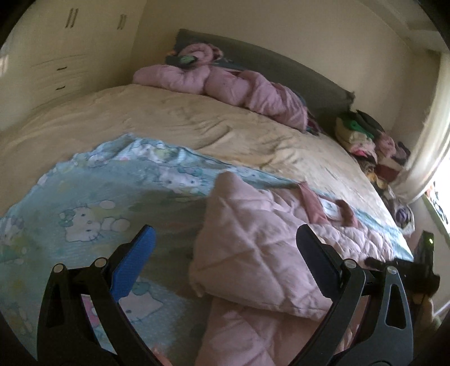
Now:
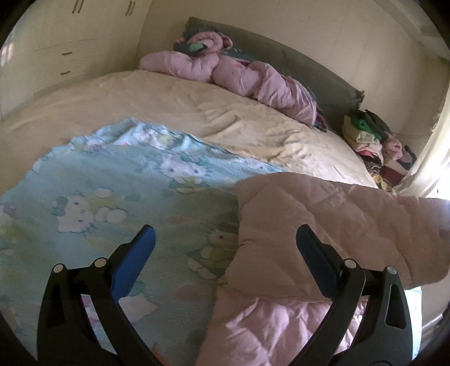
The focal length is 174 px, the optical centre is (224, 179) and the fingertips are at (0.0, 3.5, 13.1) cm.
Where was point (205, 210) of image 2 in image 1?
[202, 217]
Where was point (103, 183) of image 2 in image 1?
[106, 195]
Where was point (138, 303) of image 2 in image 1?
[144, 301]
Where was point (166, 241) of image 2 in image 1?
[166, 245]
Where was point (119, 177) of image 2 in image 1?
[121, 190]
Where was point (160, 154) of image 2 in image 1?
[158, 167]
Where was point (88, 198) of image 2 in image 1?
[94, 209]
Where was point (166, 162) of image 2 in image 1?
[164, 174]
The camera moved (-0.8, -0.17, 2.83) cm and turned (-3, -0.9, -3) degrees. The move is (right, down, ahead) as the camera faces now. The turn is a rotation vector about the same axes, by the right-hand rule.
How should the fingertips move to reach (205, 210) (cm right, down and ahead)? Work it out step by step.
Match in image 1: (202, 217)
Lens distortion: small
Without the rotation = (202, 217) rotated by (3, 0.9, 3) degrees = (203, 206)
Disparity in y = 206 - 210 = -4 px, too small to triangulate
Depth ≈ 28.7 cm
Right of the camera = (x - centre x) · depth / focal length = (205 - 224) · 28.7 / 174 = -3.1 cm
Down from the camera = (y - centre y) · depth / focal length = (210 - 179) · 28.7 / 174 = 5.1 cm
From the fingertips = (right, down, depth) - fingertips = (-3.1, 5.1, 28.7) - (0.0, 3.5, 13.1) = (-3.1, 1.6, 15.6) cm
Would closing now pinch that exact spot? no
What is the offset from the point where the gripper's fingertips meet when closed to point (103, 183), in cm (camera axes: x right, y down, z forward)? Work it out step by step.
Match in image 1: (106, 195)
Lens distortion: too large to triangulate
Depth ≈ 24.8 cm
Right of the camera ≈ -21.2 cm
Down from the camera ≈ 0.7 cm
From the fingertips = (right, down, depth) - fingertips = (-21.2, 0.7, 24.8) - (0.0, 3.5, 13.1) = (-21.2, -2.8, 11.7) cm
Would closing now pinch that exact spot? no
